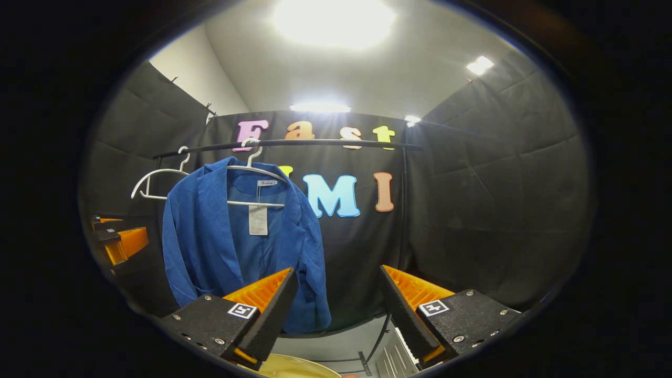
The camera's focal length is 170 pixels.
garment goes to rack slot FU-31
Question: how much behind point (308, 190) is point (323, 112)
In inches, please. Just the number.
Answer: 11.2

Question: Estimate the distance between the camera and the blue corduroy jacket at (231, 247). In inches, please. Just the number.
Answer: 10.8

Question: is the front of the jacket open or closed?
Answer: open

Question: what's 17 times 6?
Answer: 17 times 6 is 102.

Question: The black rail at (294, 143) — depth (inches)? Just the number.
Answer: 15.8

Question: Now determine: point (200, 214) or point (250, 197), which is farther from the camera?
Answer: point (250, 197)

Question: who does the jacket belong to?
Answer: can't tell from the photo

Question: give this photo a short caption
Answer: blue jacket hanging on a rail

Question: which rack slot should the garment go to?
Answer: it should go to rack slot FU-31.

